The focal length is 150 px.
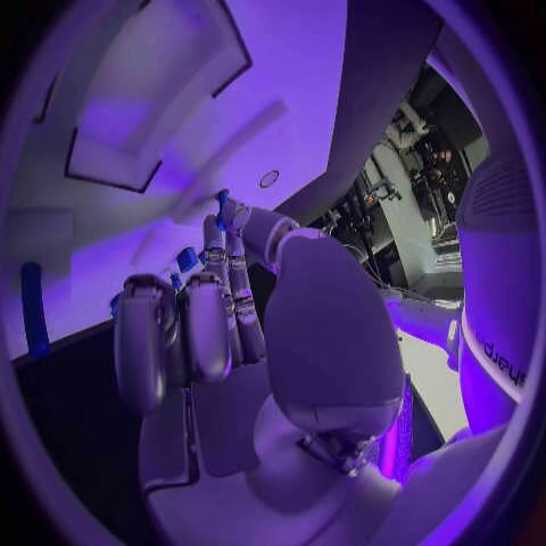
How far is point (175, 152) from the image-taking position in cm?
6.5

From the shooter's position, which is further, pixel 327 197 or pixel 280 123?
pixel 327 197

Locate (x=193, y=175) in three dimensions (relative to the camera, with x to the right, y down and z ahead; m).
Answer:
(-0.052, -0.053, 0.089)

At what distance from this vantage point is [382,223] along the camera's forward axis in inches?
50.39

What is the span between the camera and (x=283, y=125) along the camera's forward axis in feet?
0.311

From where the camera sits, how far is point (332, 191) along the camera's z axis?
1.225 ft

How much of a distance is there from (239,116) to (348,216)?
2.027 feet

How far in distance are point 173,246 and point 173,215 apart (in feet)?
0.152

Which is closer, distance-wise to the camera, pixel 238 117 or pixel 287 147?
pixel 238 117

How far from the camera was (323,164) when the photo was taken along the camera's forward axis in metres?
0.193

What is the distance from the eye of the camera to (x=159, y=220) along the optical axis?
102 millimetres

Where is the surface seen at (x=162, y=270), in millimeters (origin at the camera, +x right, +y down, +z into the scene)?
(-141, -2, 172)

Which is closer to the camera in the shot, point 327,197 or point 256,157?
point 256,157

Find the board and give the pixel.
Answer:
[284, 68]

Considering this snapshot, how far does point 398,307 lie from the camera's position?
373mm

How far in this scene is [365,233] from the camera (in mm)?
532

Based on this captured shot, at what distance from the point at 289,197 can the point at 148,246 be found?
8.09 inches
